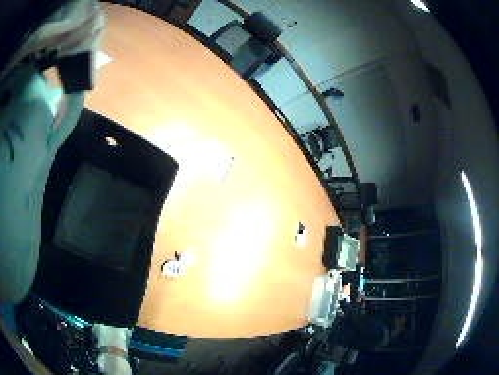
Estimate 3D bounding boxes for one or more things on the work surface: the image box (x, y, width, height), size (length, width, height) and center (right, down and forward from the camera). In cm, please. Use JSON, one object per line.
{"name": "small white object", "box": [161, 259, 24, 20], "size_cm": [6.2, 5.5, 5.0], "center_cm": [-24.7, 25.9, 38.9]}

